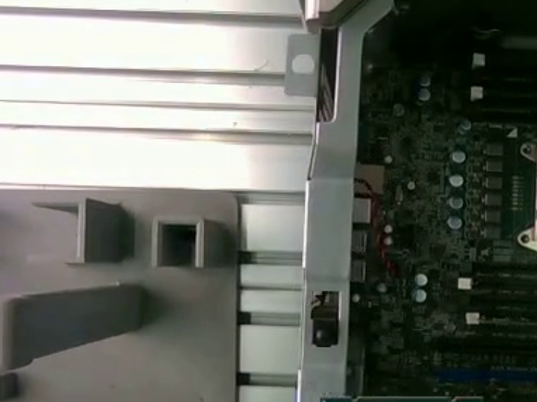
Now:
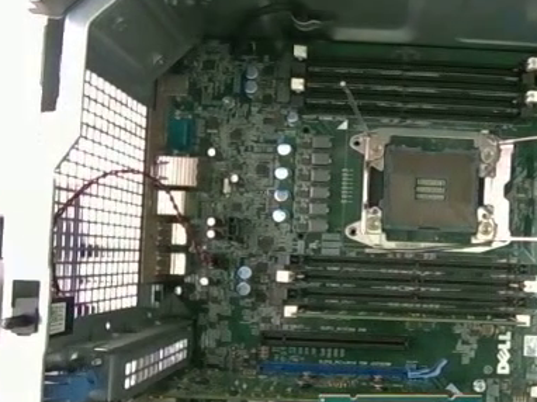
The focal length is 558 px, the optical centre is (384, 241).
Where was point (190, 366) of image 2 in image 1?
[365, 373]
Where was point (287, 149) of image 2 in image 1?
[462, 157]
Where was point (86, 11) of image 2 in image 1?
[359, 22]
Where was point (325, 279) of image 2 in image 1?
[497, 285]
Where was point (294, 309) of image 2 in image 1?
[477, 316]
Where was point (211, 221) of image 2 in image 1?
[388, 228]
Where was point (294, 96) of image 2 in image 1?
[466, 104]
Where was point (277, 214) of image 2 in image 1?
[452, 221]
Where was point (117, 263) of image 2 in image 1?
hidden
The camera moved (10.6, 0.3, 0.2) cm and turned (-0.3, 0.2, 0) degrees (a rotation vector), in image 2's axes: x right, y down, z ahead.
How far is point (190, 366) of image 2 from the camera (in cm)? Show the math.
Same point in image 1: (365, 373)
Lens distortion: small
Without the rotation = (365, 373) rotated by (0.3, -0.2, 0) degrees = (363, 370)
Shift in x = 363 − 190 = 173 px
Pixels from centre = 363 − 384 = -21 px
Depth = (focal length × move right − pixels from centre × move ahead) / shift = (558 × 10.6 − (-21) × 0.2) / 173 = (5914.8 − (-4.2)) / 173 = 5919 / 173 = 34.2 cm
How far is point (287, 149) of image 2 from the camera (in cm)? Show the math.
Same point in image 1: (462, 157)
Lens distortion: small
Without the rotation = (462, 157) rotated by (0.3, -0.2, 0) degrees = (460, 154)
Shift in x = 460 − 287 = 173 px
Pixels from centre = 460 − 384 = 76 px
Depth = (focal length × move right − pixels from centre × move ahead) / shift = (558 × 10.6 − 76 × 0.2) / 173 = (5914.8 − 15.2) / 173 = 5899.6 / 173 = 34.1 cm
